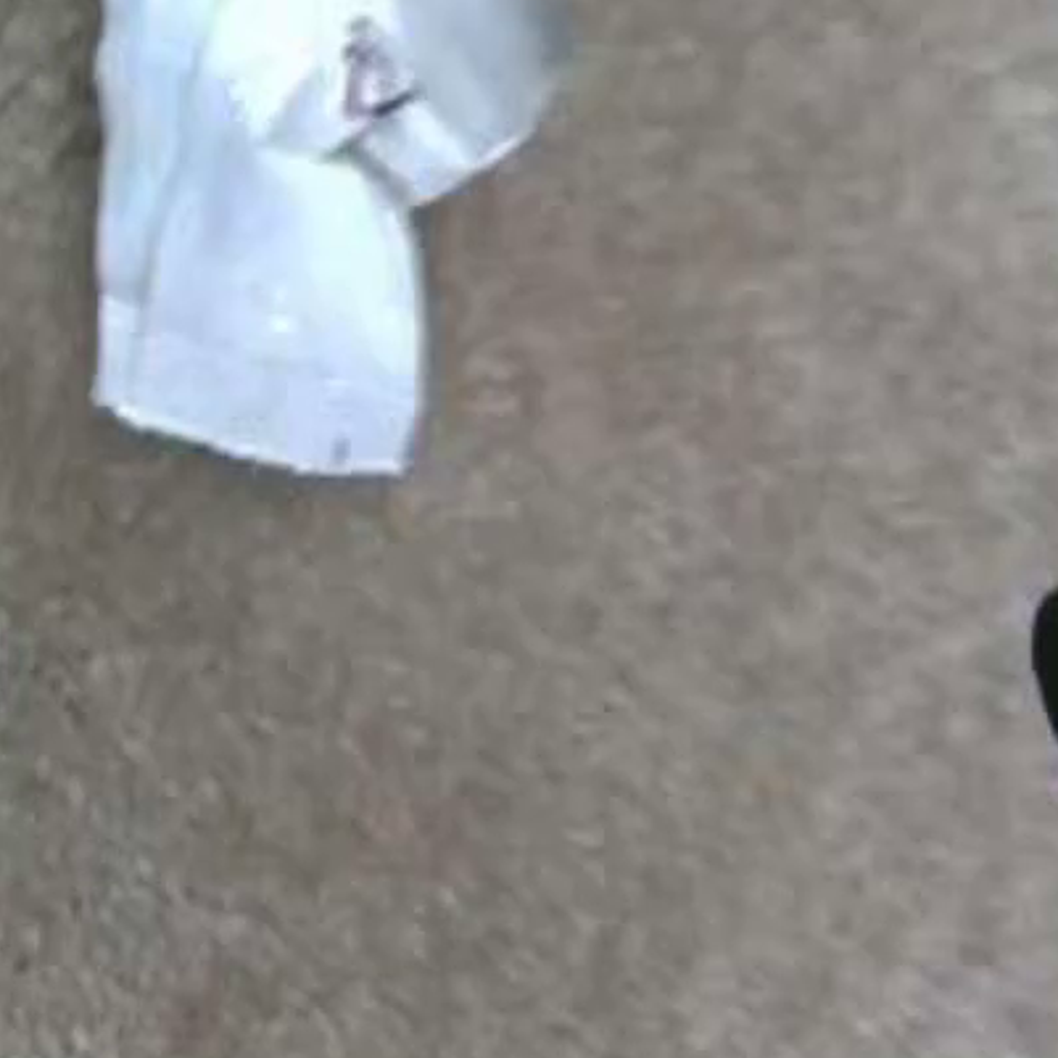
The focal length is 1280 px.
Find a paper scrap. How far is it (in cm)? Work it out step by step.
Position in the image: (286, 230)
Endpoints: (98, 95), (548, 70)
Apparent span = √((548 − 98)² + (95 − 70)²) = 451 px
Real span ≈ 6.3 cm
Depth = focal length × real span / apparent span = 1280 × 6.3 / 451 = 17.9 cm
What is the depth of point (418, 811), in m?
0.203
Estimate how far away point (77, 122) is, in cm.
18.6
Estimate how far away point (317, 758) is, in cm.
19.8
